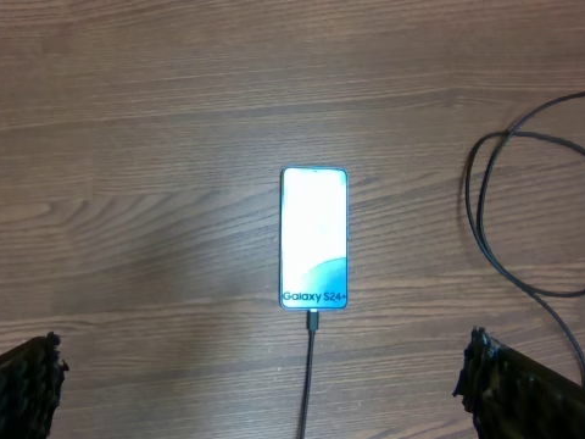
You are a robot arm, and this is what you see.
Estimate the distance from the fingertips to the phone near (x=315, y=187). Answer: The phone near (x=315, y=187) is 14.5 inches away.
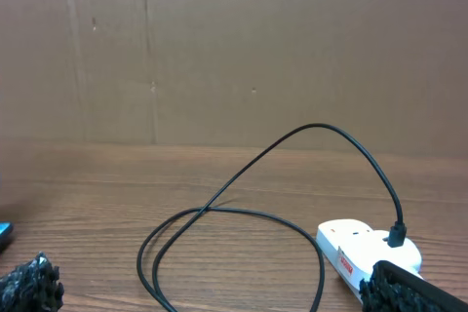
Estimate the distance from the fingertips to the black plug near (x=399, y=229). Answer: The black plug near (x=399, y=229) is 9.7 inches away.
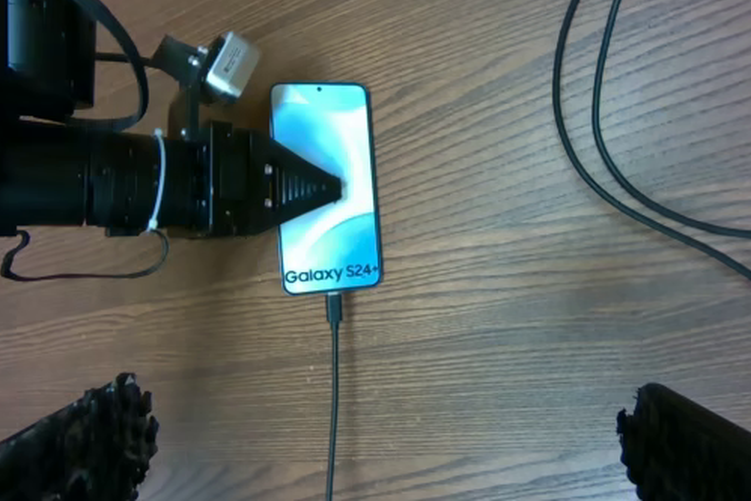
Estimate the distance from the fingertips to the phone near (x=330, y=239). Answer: The phone near (x=330, y=239) is 11.2 inches away.
